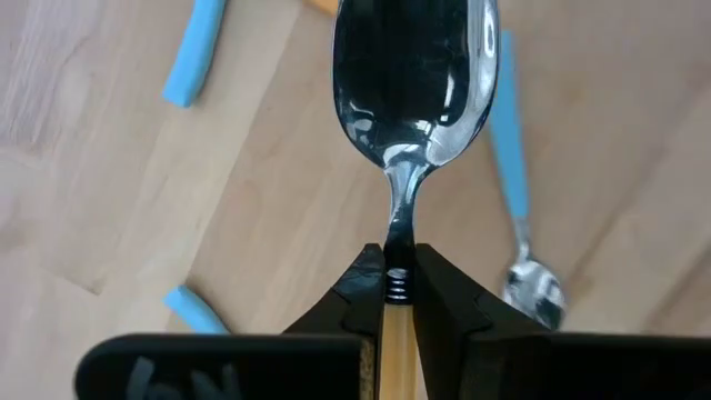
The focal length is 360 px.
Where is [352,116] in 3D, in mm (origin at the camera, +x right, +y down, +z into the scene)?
(-2, -24, 99)

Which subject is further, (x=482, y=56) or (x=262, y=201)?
(x=262, y=201)

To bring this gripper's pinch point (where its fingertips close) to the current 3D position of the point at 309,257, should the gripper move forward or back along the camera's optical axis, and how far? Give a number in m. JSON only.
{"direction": "forward", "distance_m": 0.093}

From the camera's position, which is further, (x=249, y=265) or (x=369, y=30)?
(x=249, y=265)

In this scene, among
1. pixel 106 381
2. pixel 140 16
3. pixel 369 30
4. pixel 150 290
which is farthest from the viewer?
pixel 150 290

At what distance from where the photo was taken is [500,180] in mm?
182

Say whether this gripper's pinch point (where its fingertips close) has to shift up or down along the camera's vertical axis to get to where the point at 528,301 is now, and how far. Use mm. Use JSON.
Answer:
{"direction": "down", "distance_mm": 32}

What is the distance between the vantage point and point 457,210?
18.8cm

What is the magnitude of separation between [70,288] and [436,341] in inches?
9.93

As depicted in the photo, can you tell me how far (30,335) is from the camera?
0.779ft

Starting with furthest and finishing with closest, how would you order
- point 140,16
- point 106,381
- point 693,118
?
point 140,16 > point 693,118 > point 106,381

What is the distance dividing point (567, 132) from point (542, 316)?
0.094m

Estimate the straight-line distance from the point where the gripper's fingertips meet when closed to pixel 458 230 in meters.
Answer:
0.091

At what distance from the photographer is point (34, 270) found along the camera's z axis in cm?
22.7

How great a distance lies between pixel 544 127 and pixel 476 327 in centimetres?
14.8

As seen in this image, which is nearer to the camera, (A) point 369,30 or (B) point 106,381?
(B) point 106,381

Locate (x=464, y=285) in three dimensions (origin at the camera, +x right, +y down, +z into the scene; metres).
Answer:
(0.023, 0.018, 0.077)

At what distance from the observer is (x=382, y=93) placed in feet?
0.313

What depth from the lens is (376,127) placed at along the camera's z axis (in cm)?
9.8

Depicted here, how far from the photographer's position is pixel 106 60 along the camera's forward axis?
19.6 cm

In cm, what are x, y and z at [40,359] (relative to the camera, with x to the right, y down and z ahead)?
(-21.4, 10.5, 24.0)

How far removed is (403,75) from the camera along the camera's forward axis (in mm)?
93

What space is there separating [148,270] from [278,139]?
0.116 m

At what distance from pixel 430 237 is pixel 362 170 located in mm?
51

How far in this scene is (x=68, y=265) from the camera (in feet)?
0.734

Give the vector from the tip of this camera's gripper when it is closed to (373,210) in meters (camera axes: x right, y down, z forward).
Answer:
(-0.002, -0.015, 0.084)

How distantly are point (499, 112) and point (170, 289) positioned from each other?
0.691 feet
